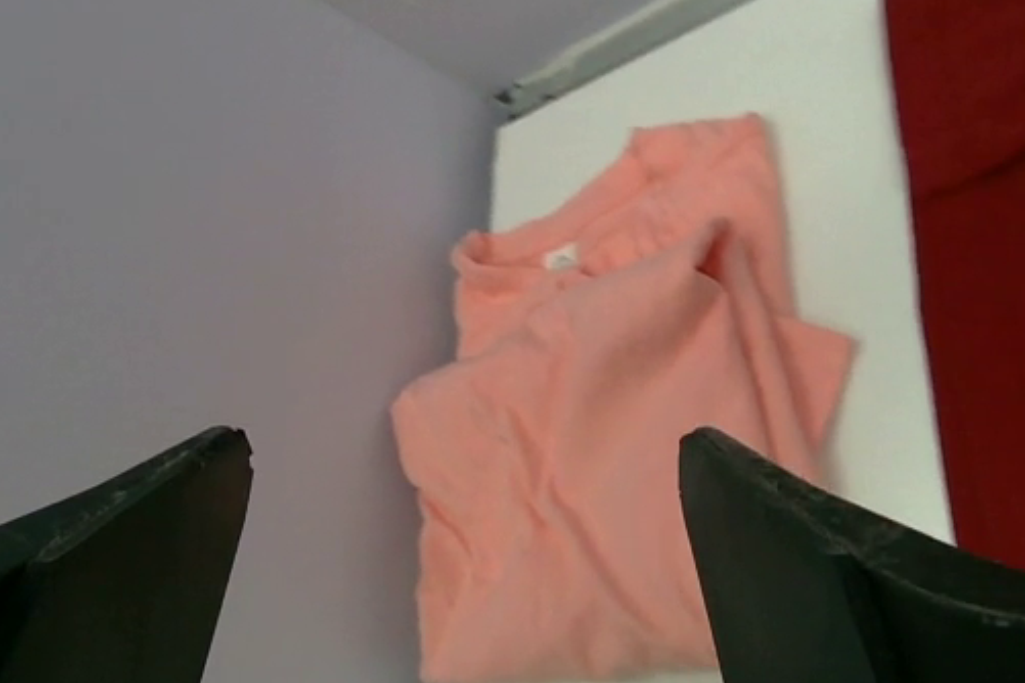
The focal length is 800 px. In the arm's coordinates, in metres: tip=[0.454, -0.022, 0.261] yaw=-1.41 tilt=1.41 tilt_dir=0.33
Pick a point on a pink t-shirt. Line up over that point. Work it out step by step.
Pink t-shirt: at (627, 320)
Where the gripper would land: (934, 579)
Error right in the picture ≈ -0.088 m
Error up in the picture ≈ 0.124 m
Picture right, in the arm's axes = (cos(yaw), sin(yaw)) = (cos(-1.41), sin(-1.41)) = (0.160, -0.987)
Picture up, in the arm's axes = (-sin(yaw), cos(yaw)) = (0.987, 0.160)
Move = error right × picture right + error up × picture up = -0.088 × (0.160, -0.987) + 0.124 × (0.987, 0.160) = (0.108, 0.107) m
Target = tip + move = (0.454, -0.022) + (0.108, 0.107) = (0.562, 0.085) m
Distance to move = √(0.108² + 0.107²) = 0.152 m
Already lined up (within 0.02 m)? 0.152 ≥ 0.02, so no
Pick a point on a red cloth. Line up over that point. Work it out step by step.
Red cloth: at (1011, 41)
Where the gripper would land: (934, 579)
Error right in the picture ≈ 0.082 m
Error up in the picture ≈ 0.201 m
Picture right, in the arm's axes = (cos(yaw), sin(yaw)) = (cos(-1.41), sin(-1.41)) = (0.160, -0.987)
Picture up, in the arm's axes = (-sin(yaw), cos(yaw)) = (0.987, 0.160)
Move = error right × picture right + error up × picture up = 0.082 × (0.160, -0.987) + 0.201 × (0.987, 0.160) = (0.212, -0.049) m
Target = tip + move = (0.454, -0.022) + (0.212, -0.049) = (0.666, -0.071) m
Distance to move = √(0.212² + (-0.049)²) = 0.218 m
Already lined up (within 0.02 m)? 0.218 ≥ 0.02, so no
